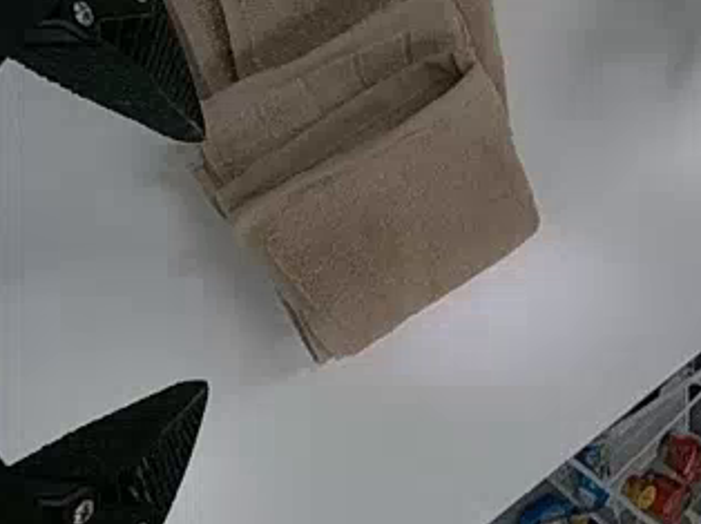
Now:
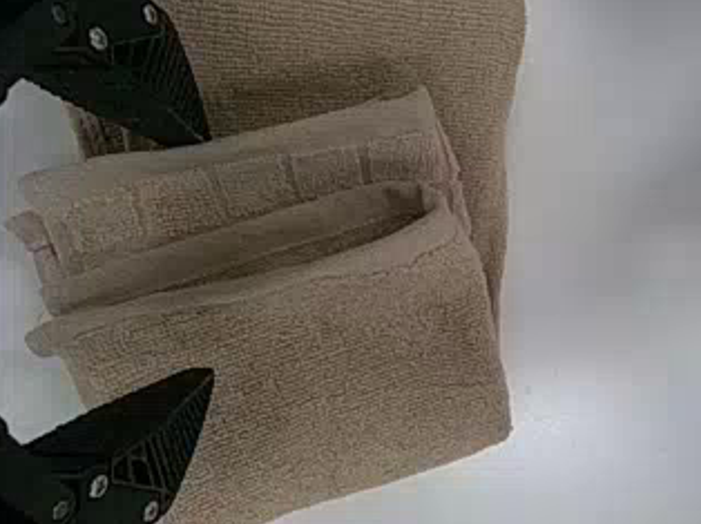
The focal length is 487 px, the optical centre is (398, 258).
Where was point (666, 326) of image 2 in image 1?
[623, 132]
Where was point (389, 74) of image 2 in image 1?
out of view
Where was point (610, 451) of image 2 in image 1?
[600, 237]
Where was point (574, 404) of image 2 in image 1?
[570, 207]
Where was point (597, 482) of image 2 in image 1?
[595, 262]
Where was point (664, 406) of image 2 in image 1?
[631, 195]
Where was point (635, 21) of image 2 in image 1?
out of view
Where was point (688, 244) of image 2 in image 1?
[629, 62]
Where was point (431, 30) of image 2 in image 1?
out of view
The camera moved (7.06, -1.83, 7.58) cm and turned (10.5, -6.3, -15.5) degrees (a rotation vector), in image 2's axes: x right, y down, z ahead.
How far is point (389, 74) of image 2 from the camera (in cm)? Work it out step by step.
Same point in image 1: out of view, so can't triangulate
Depth by eye ≈ 22.3 cm
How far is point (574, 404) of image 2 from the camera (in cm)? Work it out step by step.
Same point in image 1: (570, 207)
Lens distortion: small
Without the rotation = (570, 207) rotated by (-10.5, 6.3, 15.5) degrees = (629, 353)
Disparity in x = 629 − 574 = 55 px
Pixels from centre = 629 − 398 = 231 px
Depth = (focal length × move right − pixels from centre × move ahead) ÷ disparity = (487 × 7.06 − 231 × 7.58) ÷ 55 = (3438.22 − 1750.98) ÷ 55 = 1687.24 ÷ 55 = 30.7 cm
